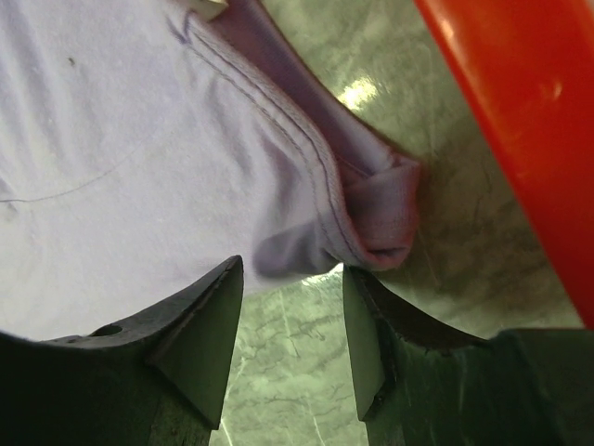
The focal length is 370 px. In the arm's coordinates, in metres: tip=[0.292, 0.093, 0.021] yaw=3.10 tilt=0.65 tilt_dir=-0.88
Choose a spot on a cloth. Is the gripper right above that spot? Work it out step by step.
Cloth: pixel (172, 143)
Going straight down, the gripper lands at: (291, 266)
Error right in the image ≈ -0.063 m
Error up in the image ≈ 0.043 m
Image right, in the arm's axes = (cos(yaw), sin(yaw)) = (cos(3.10), sin(3.10)) = (-0.999, 0.042)
Image up, in the arm's axes = (-sin(yaw), cos(yaw)) = (-0.042, -0.999)
Move = error right × image right + error up × image up = -0.063 × (-0.999, 0.042) + 0.043 × (-0.042, -0.999) = (0.061, -0.046) m
New position = tip + move = (0.292, 0.093) + (0.061, -0.046) = (0.353, 0.047) m
Distance to move = √(0.061² + (-0.046)²) = 0.076 m
Lined up (within 0.02 m)? 0.076 ≥ 0.02, so no
